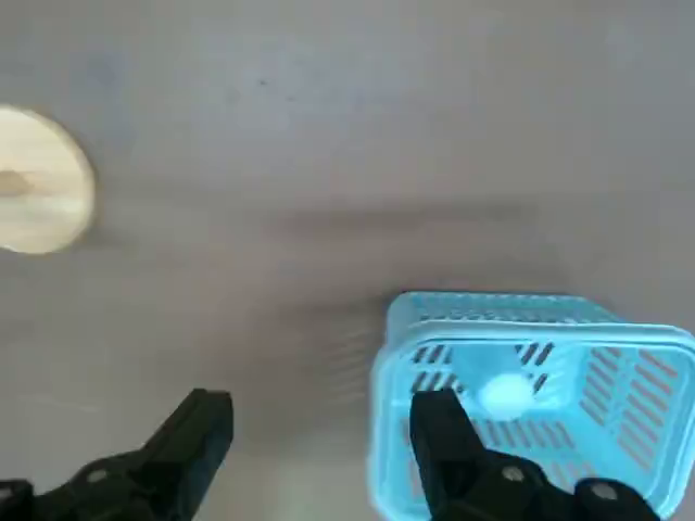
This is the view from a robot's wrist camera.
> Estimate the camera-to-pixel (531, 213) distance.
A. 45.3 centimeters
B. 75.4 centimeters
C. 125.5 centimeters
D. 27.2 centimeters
A
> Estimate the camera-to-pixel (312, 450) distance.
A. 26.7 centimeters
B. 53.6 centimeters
B
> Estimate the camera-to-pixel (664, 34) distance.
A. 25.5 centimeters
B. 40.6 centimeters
B
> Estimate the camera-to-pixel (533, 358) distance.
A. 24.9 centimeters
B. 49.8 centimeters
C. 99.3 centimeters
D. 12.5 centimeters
B
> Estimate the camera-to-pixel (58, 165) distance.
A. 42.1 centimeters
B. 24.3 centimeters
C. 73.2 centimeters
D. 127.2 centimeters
A
